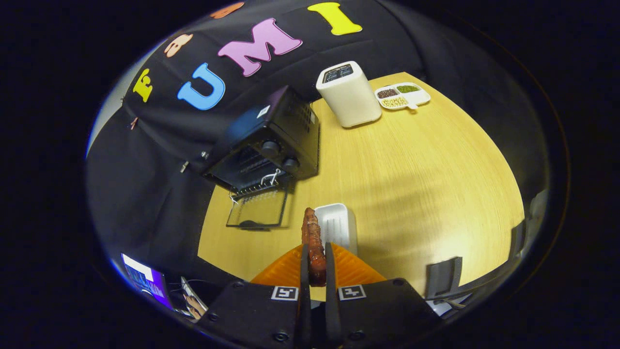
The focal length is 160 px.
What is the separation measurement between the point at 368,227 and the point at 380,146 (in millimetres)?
209

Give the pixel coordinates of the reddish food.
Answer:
[314,237]

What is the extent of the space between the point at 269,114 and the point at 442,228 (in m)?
0.391

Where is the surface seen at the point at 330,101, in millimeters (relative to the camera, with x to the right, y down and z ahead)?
(37, -221, 340)

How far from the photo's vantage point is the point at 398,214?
249mm

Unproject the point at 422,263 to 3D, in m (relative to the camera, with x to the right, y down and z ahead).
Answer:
(0.177, 0.156, 0.179)

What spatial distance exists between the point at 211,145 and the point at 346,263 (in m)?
1.164

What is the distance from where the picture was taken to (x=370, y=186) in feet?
1.005

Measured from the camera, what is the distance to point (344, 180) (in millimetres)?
349

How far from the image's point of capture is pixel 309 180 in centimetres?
40.1

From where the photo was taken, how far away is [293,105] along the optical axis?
0.350 m

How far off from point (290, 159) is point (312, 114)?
0.225 m

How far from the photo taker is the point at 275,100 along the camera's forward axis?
0.315 meters

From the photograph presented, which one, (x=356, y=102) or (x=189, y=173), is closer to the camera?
(x=356, y=102)

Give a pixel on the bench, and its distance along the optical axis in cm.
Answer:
(426, 174), 25.2 cm

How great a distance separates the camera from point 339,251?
118 millimetres

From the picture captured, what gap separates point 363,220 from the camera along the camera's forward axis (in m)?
0.279

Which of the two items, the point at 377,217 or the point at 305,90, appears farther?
the point at 305,90
